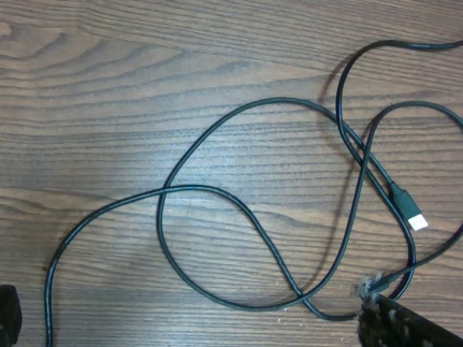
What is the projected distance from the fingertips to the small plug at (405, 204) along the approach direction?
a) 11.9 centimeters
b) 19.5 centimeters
b
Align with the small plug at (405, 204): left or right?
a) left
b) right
b
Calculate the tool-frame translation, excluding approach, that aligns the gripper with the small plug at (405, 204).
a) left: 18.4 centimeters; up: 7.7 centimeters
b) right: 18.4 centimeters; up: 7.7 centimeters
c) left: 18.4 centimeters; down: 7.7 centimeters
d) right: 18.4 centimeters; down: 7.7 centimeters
d
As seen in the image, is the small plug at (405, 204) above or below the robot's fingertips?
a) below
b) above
b
